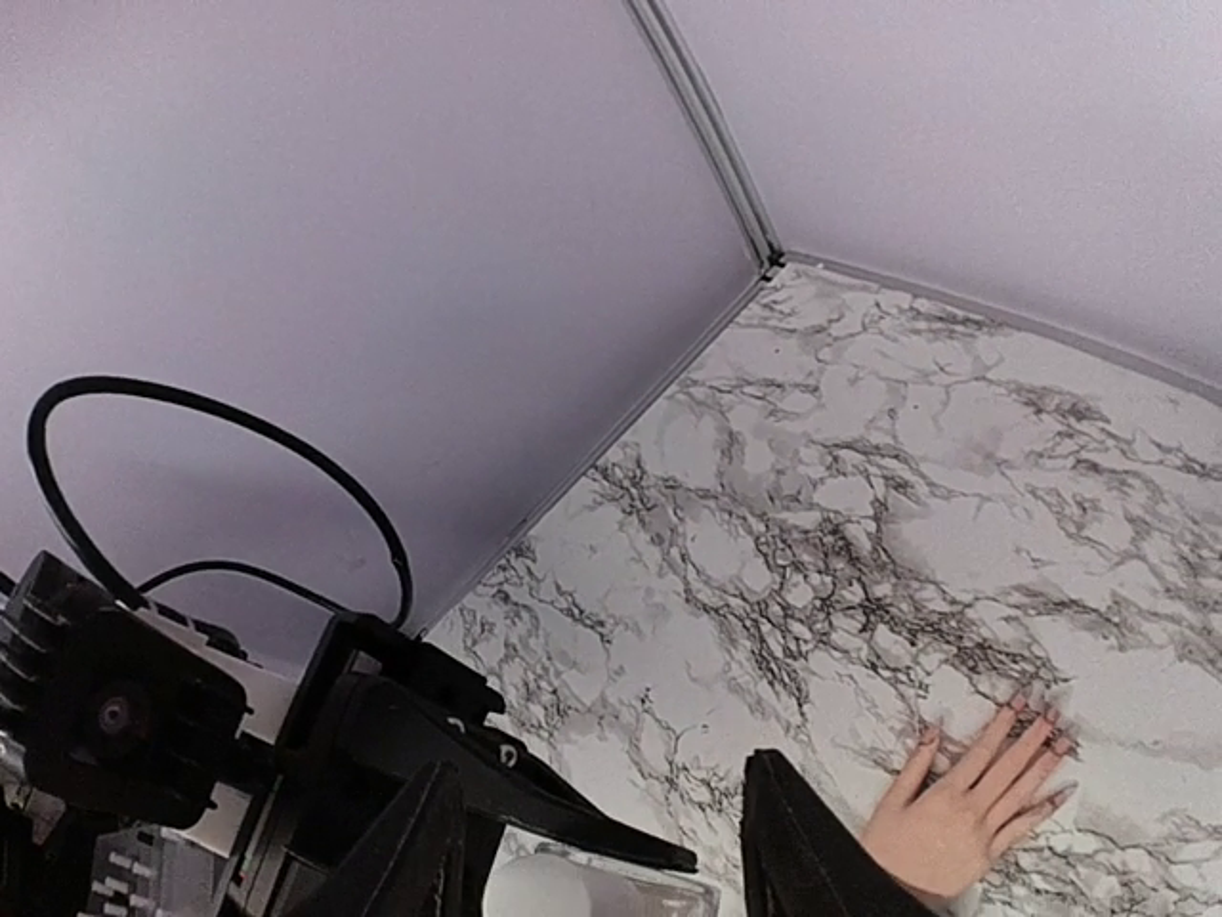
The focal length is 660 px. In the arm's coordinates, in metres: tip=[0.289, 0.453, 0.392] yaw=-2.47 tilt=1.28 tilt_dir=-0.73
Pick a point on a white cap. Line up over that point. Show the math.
White cap: at (564, 889)
Going straight down, the gripper lands at: (879, 895)
Gap right in the picture ≈ 0.000 m
Gap up in the picture ≈ -0.018 m
Picture right, in the arm's axes = (cos(yaw), sin(yaw)) = (cos(-2.47), sin(-2.47)) = (-0.783, -0.622)
Picture up, in the arm's axes = (-sin(yaw), cos(yaw)) = (0.622, -0.783)
Move = gap right × picture right + gap up × picture up = 0.000 × (-0.783, -0.622) + (-0.018) × (0.622, -0.783) = (-0.011, 0.014) m
New position = tip + move = (0.289, 0.453) + (-0.011, 0.014) = (0.278, 0.467) m
Distance to move = √((-0.011)² + 0.014²) = 0.018 m
Lined up before the move (within 0.02 m)? 0.018 < 0.02, so yes
